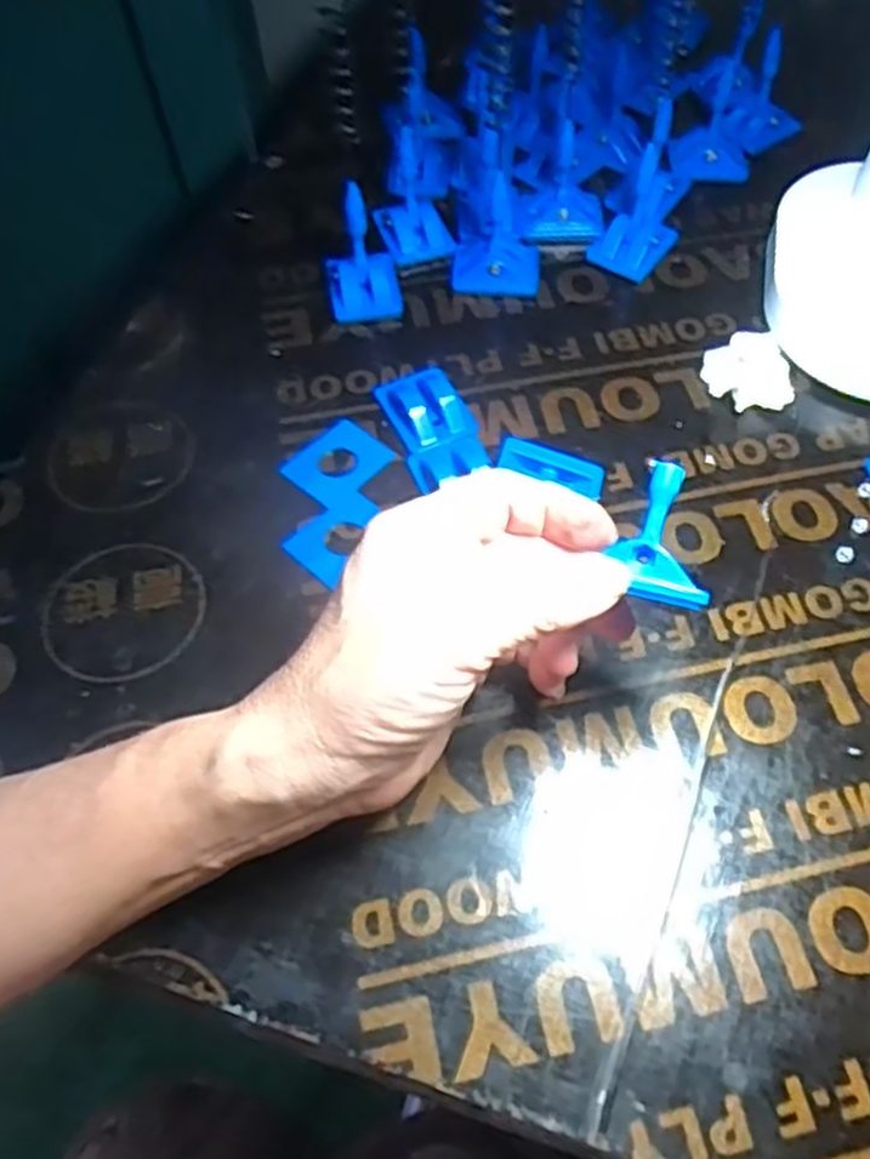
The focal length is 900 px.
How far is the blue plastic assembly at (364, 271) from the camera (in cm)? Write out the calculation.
Edges: (347, 180), (374, 322)
True size: about 7.1 cm
Apparent size = sqrt((374 - 347)^2 + (322 - 180)^2) = 145 px
Distance from the camera = focal length * true size / apparent size = 900 * 7.1 / 145 = 44.1 cm
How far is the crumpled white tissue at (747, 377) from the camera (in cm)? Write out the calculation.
Edges: (699, 372), (791, 372)
True size: about 4.4 cm
Apparent size = 791 - 699 = 92 px
Distance from the camera = focal length * true size / apparent size = 900 * 4.4 / 92 = 43.0 cm
